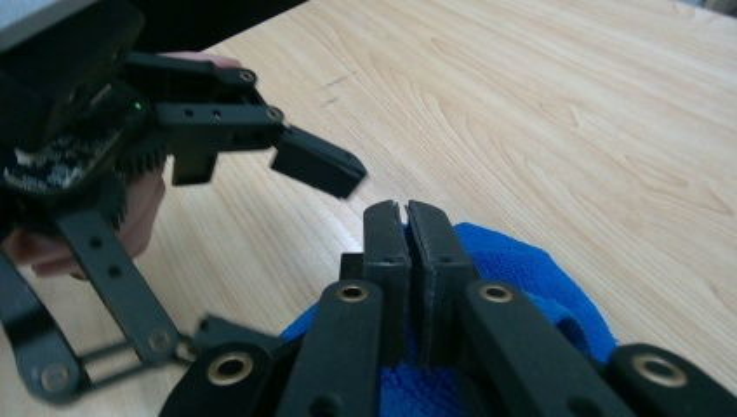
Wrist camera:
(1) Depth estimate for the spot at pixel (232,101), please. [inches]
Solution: 6.7 in
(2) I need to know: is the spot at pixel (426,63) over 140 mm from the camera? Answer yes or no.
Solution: yes
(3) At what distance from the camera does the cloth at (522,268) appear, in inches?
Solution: 6.1 in
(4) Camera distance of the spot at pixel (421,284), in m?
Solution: 0.077 m
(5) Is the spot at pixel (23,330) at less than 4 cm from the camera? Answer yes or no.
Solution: no
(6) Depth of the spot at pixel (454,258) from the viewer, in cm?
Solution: 7.8 cm
